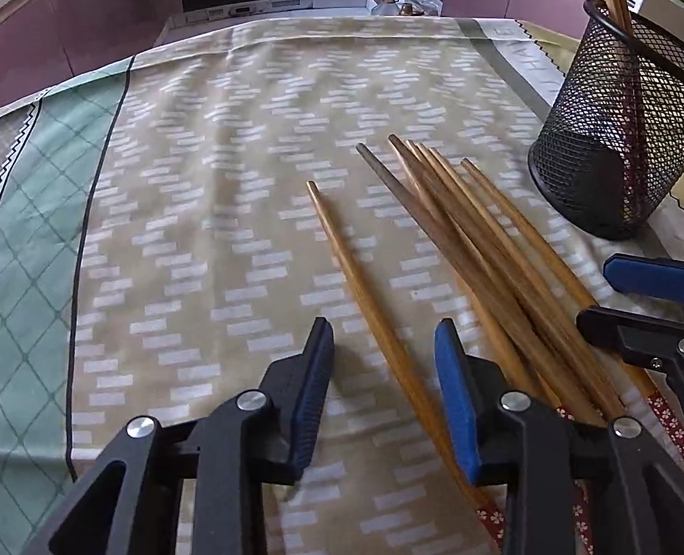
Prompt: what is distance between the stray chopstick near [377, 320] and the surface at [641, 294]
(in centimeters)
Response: 12.1 cm

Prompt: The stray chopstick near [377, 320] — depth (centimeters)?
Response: 13.5 cm

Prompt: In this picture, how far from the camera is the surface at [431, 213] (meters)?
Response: 0.162 m

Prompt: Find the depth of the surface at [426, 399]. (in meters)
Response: 0.120 m

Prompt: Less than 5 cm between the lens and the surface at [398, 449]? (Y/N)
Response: N

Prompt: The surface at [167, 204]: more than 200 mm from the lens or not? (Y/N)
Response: N

